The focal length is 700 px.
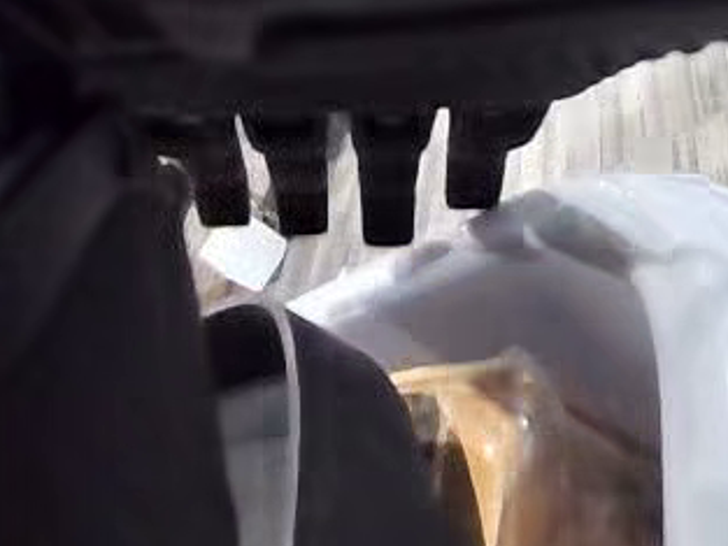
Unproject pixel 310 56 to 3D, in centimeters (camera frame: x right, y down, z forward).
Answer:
(-0.5, -1.9, 6.1)

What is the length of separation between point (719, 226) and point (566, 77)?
0.071m

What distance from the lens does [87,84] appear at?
0.188 feet

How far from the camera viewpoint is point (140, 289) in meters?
0.064

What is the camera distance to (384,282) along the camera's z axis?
0.173m

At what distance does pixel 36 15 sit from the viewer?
0.052m

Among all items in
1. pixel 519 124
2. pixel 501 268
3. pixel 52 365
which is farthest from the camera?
pixel 501 268

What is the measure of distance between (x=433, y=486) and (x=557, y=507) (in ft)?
0.118

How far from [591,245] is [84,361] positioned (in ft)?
0.343

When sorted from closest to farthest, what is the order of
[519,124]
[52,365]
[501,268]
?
[52,365], [519,124], [501,268]

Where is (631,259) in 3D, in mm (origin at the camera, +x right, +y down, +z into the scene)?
(48, -3, 133)

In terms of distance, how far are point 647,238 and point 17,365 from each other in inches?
4.39

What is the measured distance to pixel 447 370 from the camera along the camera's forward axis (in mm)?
164

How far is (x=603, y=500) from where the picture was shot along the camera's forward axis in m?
0.168

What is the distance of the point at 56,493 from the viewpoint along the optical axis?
57mm

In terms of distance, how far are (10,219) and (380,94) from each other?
37 mm

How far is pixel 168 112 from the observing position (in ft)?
0.218

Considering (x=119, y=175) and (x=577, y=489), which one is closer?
(x=119, y=175)

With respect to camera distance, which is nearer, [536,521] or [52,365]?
[52,365]

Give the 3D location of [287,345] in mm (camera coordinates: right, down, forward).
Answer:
(-14, 13, 129)

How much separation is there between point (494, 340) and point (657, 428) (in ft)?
0.126

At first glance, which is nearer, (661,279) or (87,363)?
(87,363)

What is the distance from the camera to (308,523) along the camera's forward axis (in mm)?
114
